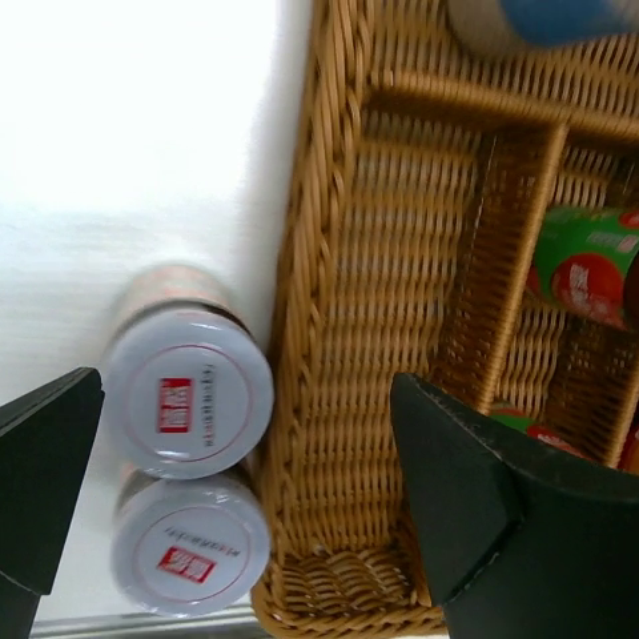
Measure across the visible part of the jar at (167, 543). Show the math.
Actual size ≈ 6.0 cm
Opposite edges: (111, 545), (269, 541)
Size in pixels = √((269 − 111)² + (545 − 541)²) = 158 px
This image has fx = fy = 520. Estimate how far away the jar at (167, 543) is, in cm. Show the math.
Depth = focal length × actual size ÷ size in pixels = 520 × 6.0 ÷ 158 = 19.7 cm
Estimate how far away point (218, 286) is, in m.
0.265
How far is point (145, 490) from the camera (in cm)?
19.6
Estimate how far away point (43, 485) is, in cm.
11.4
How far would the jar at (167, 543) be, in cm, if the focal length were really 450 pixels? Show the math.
Depth = focal length × actual size ÷ size in pixels = 450 × 6.0 ÷ 158 = 17.1 cm
